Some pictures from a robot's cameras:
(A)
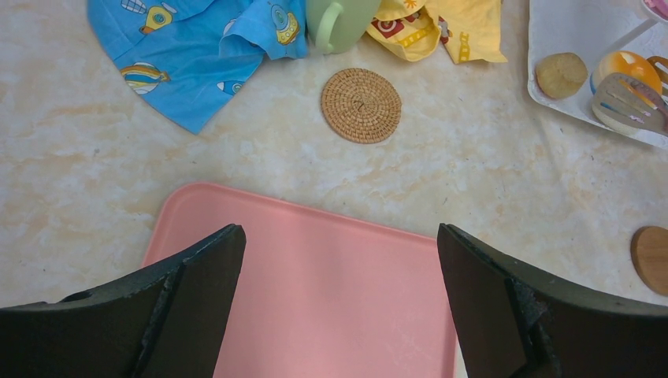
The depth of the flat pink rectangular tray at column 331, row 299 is 33.2 centimeters.
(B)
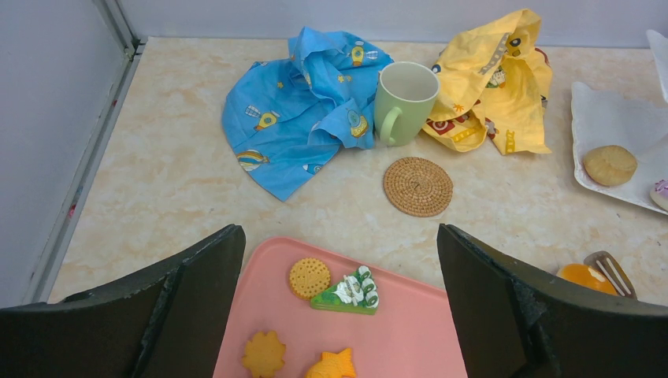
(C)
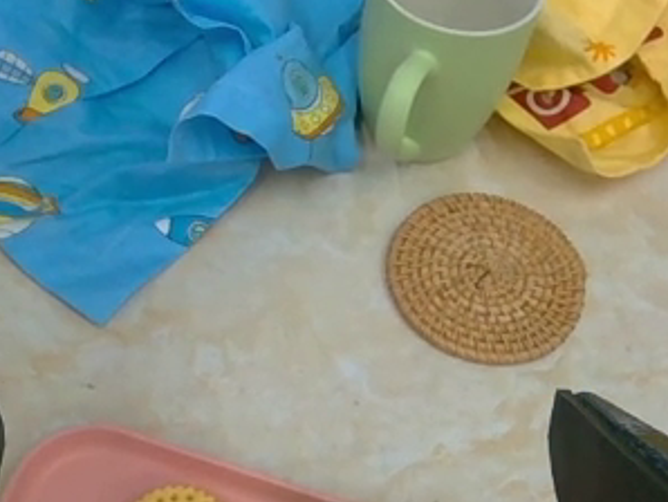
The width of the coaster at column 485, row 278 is 10.0 centimeters.
